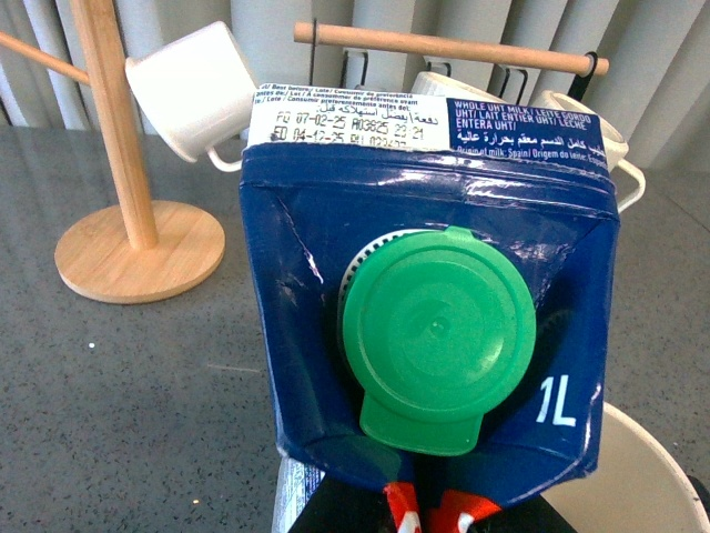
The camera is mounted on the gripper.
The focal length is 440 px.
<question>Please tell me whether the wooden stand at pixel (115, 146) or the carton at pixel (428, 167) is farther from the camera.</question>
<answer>the wooden stand</answer>
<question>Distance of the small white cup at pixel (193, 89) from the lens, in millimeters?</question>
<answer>270 millimeters</answer>
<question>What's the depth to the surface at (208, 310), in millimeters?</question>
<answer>331 millimeters</answer>
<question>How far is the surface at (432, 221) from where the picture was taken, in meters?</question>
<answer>0.075 meters</answer>
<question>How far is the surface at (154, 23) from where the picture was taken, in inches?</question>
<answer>17.6 inches</answer>
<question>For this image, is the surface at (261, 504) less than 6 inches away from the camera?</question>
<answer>no</answer>
